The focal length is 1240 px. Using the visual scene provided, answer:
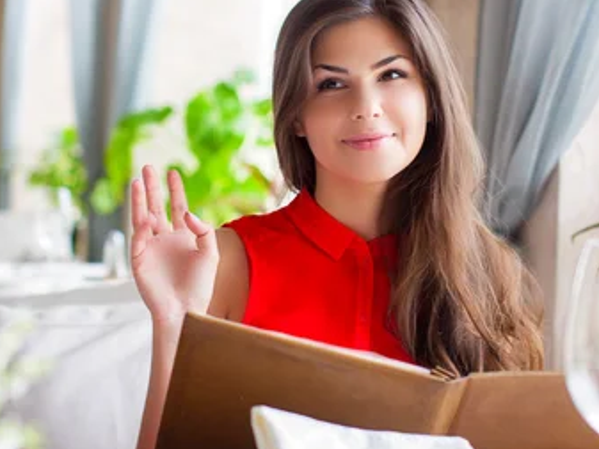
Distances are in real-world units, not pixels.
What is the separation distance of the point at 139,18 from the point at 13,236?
1.69 metres

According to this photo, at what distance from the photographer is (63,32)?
9.07m

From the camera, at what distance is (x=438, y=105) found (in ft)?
6.05

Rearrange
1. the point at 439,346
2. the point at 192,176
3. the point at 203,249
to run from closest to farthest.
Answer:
the point at 203,249
the point at 439,346
the point at 192,176

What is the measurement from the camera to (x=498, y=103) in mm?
3013

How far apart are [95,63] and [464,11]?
3.83 metres

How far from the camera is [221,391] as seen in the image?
3.61 ft

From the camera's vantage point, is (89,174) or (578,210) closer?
(578,210)

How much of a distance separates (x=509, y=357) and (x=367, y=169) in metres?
0.35

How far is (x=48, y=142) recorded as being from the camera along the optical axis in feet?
29.9

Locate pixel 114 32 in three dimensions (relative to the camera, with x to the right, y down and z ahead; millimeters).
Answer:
(-984, -1022, 6581)

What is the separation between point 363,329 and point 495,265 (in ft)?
0.81

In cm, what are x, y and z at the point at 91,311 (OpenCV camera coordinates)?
(-28, 12, 166)

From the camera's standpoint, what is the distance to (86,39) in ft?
22.3

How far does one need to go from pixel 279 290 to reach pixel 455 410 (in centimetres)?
79

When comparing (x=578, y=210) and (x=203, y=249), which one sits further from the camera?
(x=578, y=210)

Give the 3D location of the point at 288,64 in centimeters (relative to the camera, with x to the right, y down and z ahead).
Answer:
(-2, -23, 180)

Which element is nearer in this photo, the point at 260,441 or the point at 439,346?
the point at 260,441

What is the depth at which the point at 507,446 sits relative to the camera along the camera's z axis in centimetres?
117

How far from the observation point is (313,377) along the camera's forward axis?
1.09 meters

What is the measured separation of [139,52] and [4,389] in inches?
220

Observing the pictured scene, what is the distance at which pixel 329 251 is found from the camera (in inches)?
73.9

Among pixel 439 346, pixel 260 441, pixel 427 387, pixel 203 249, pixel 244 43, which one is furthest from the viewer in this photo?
pixel 244 43
